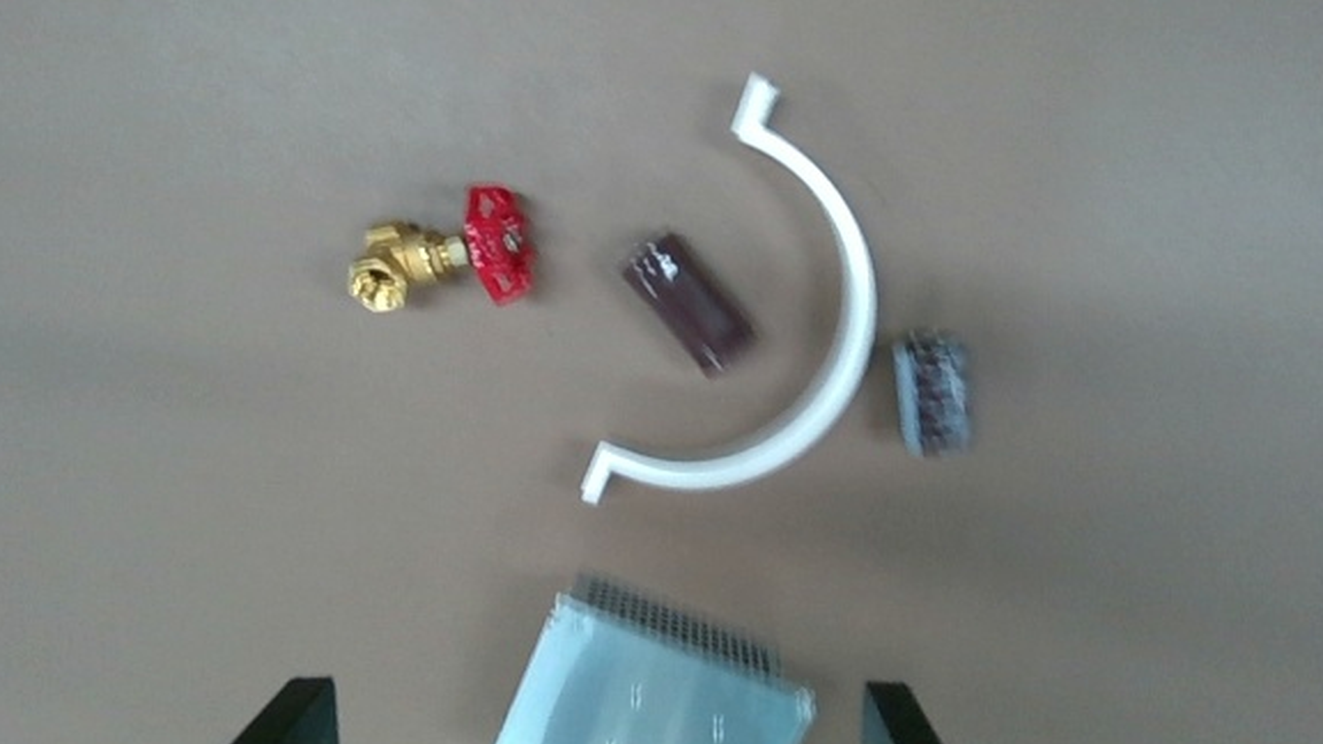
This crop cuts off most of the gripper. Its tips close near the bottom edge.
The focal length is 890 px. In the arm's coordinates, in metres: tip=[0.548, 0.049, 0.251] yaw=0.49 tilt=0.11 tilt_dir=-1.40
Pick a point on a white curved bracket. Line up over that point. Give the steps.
White curved bracket: pixel (777, 442)
Going straight down, the gripper lands at: (651, 421)
Offset right in the picture: about 0.059 m
Offset up in the picture: about -0.009 m
Picture right, in the arm's axes = (cos(yaw), sin(yaw)) = (cos(0.49), sin(0.49)) = (0.882, 0.471)
Picture up, in the arm's axes = (-sin(yaw), cos(yaw)) = (-0.471, 0.882)
Move = offset right * picture right + offset up * picture up = 0.059 * (0.882, 0.471) + (-0.009) * (-0.471, 0.882) = (0.056, 0.020) m
New position = tip + move = (0.548, 0.049) + (0.056, 0.020) = (0.604, 0.069) m
Length of the move = sqrt(0.056^2 + 0.020^2) = 0.059 m
Lined up already (within 0.02 m)? 0.059 >= 0.02, so no
